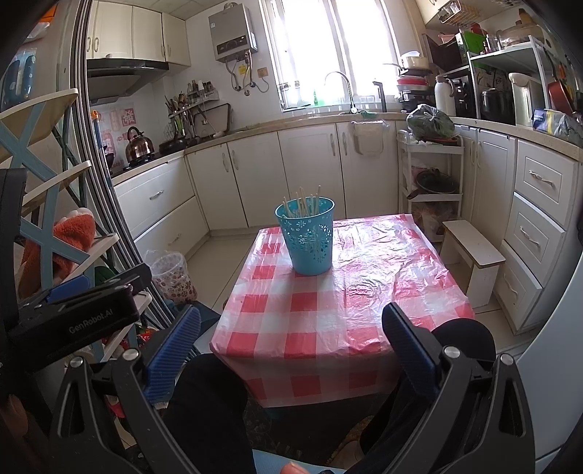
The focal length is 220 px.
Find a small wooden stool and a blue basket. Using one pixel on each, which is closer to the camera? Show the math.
Small wooden stool: pixel (462, 241), depth ≈ 77.4 cm
Blue basket: pixel (308, 236), depth ≈ 47.3 cm
Comparison: 47.3 < 77.4
Closer to the camera: blue basket
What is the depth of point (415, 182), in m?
1.13
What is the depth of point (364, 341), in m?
0.34
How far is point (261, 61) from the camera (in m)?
1.44
